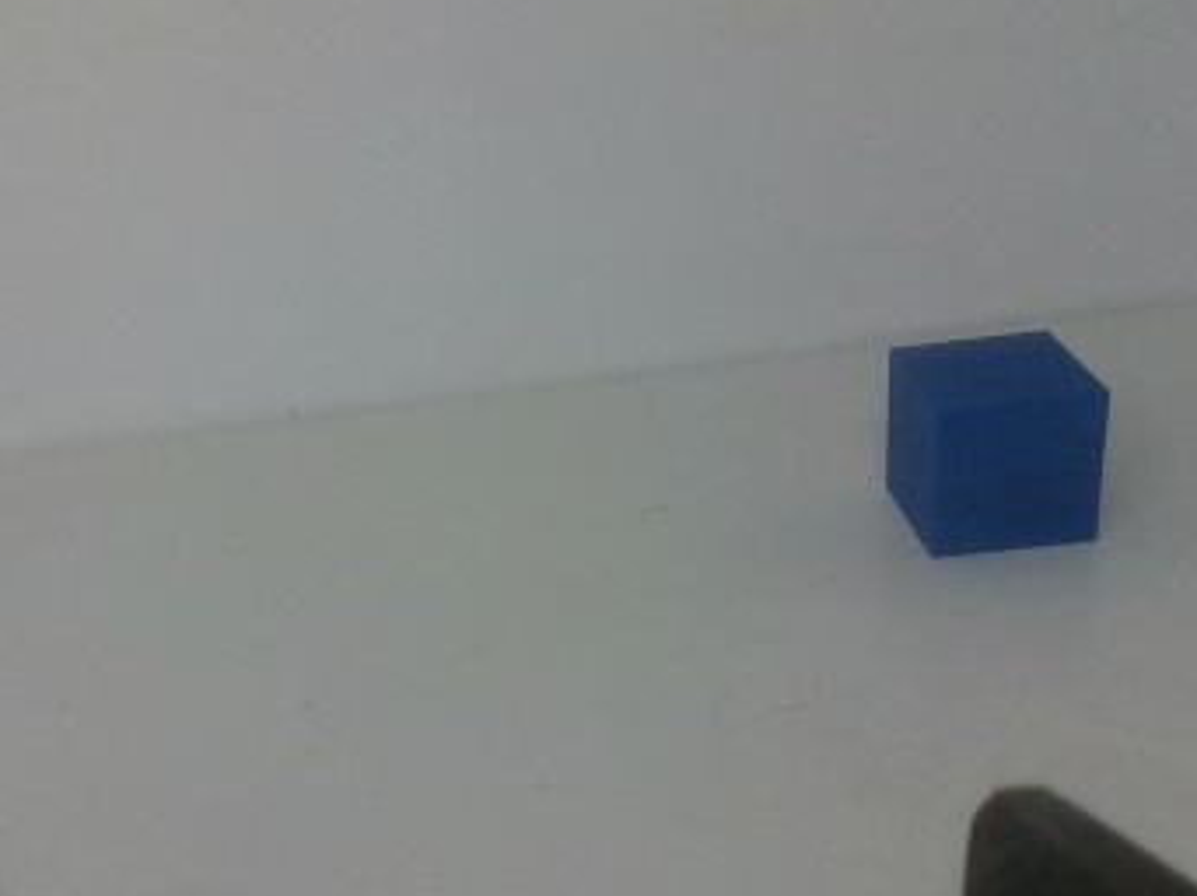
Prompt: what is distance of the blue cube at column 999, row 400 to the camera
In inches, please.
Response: 18.5 in

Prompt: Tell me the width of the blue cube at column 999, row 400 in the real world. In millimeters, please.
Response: 64 mm

